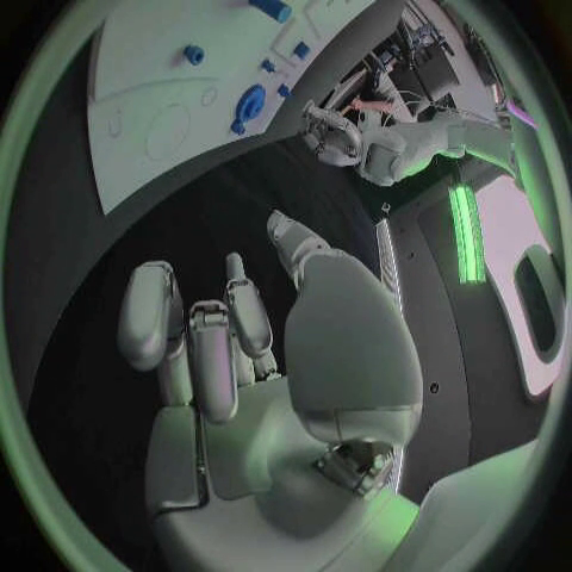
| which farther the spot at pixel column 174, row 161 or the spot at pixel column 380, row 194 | the spot at pixel column 380, row 194 |
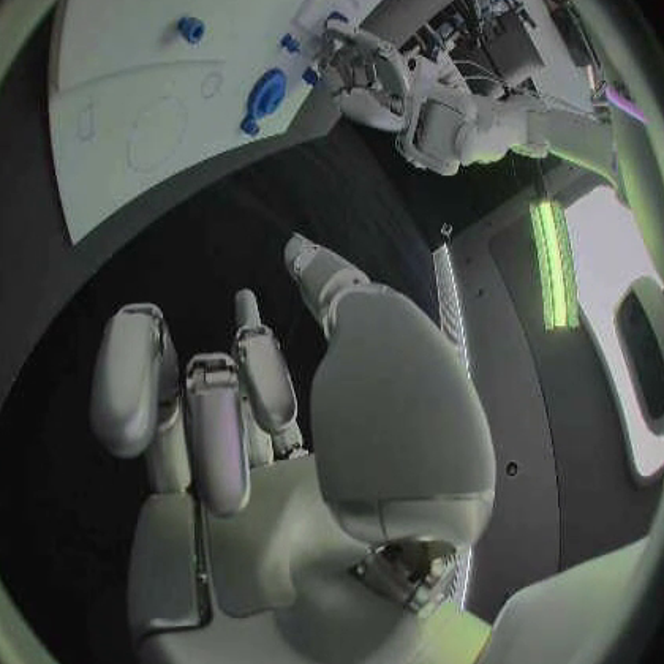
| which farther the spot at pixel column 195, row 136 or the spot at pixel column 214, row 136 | the spot at pixel column 214, row 136 |
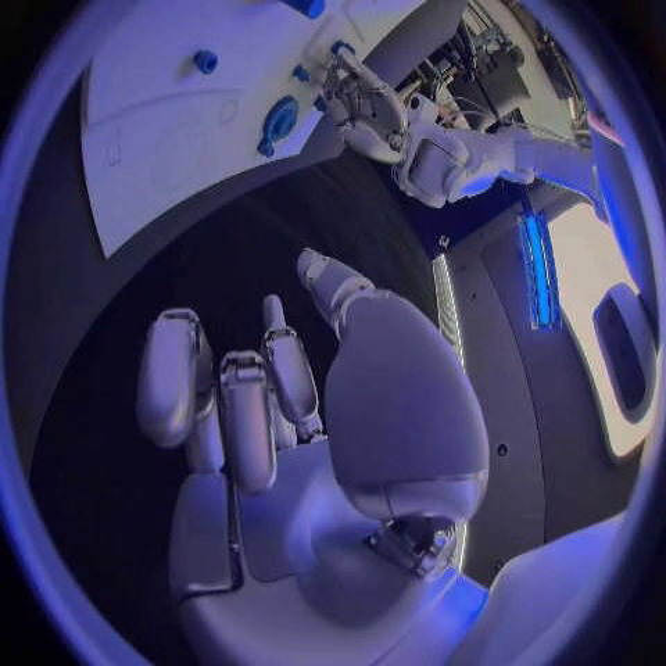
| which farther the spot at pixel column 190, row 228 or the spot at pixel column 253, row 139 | the spot at pixel column 190, row 228 |
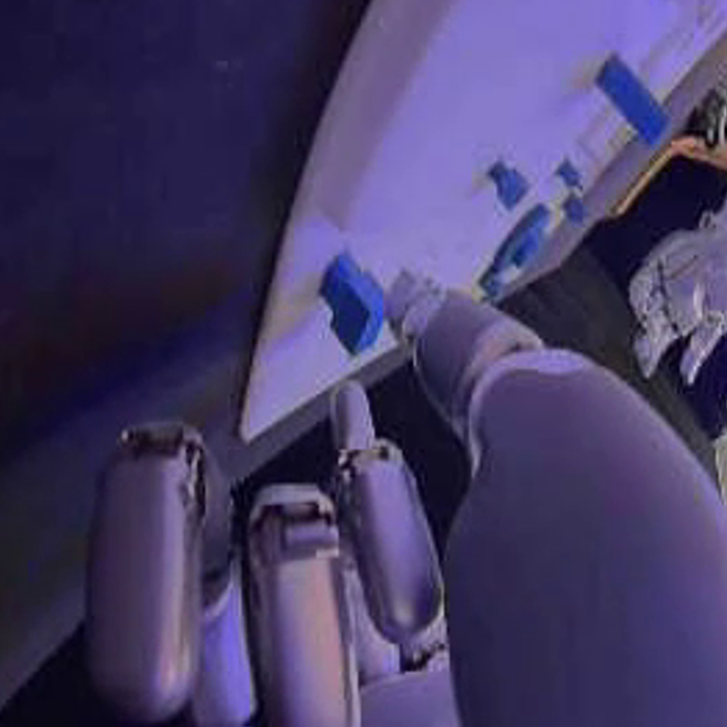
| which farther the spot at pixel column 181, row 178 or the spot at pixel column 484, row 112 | the spot at pixel column 484, row 112 |
